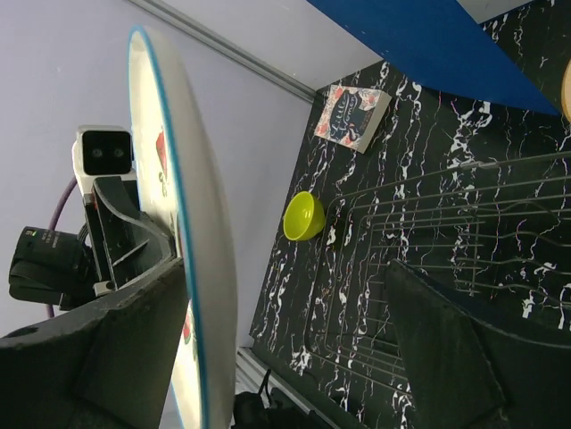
To put the dish rack at pixel (484, 227) where the white plate at pixel (177, 173) is, should it go right or left in the photo?
(A) right
(B) left
(B) left
Can you tell whether the white plate at pixel (177, 173) is farther from the camera or closer to it than the dish rack at pixel (484, 227)?
(A) closer
(B) farther
(A) closer
